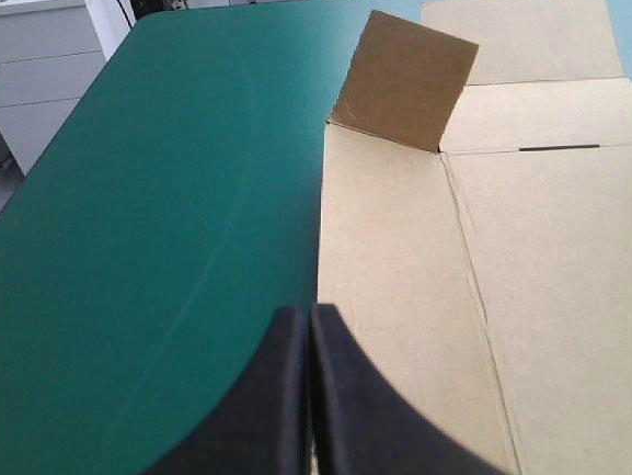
From the lens, the surface at <62, 450> is about 28.9 centimeters away.
The surface at <165, 63> is at a depth of 61.0 centimeters.
From the viewpoint of this photo, the surface at <340, 394> is 8.3 centimeters away.
In the depth comparison of the surface at <422, 294> and the surface at <490, 459>, the closer one is the surface at <490, 459>.
Between the surface at <87, 49> and the surface at <525, 290>, the one that comes first in depth is the surface at <525, 290>.
distance from the surface at <87, 49> to the surface at <422, 294> is roughly 154.2 centimeters
